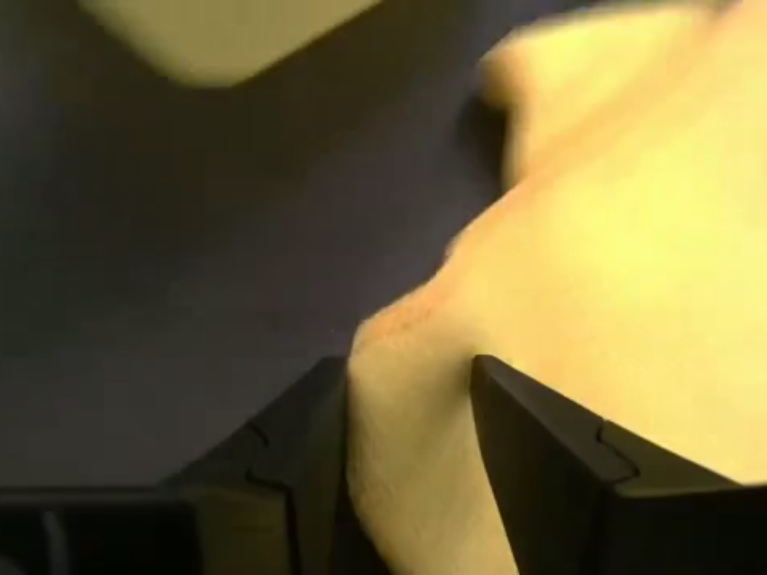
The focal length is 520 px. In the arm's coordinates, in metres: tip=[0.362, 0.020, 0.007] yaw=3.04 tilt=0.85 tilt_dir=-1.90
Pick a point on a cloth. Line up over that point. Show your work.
Cloth: at (655, 277)
Going straight down, the gripper lands at: (398, 394)
Gap right in the picture ≈ 0.079 m
Gap up in the picture ≈ 0.039 m
Picture right, in the arm's axes = (cos(yaw), sin(yaw)) = (cos(3.04), sin(3.04)) = (-0.995, 0.101)
Picture up, in the arm's axes = (-sin(yaw), cos(yaw)) = (-0.101, -0.995)
Move = gap right · picture right + gap up · picture up = 0.079 · (-0.995, 0.101) + 0.039 · (-0.101, -0.995) = (-0.083, -0.031) m
Goal = tip + move = (0.362, 0.020) + (-0.083, -0.031) = (0.279, -0.011) m
Distance to move = √((-0.083)² + (-0.031)²) = 0.089 m
Lined up to begin with (within 0.02 m)? 0.089 ≥ 0.02, so no
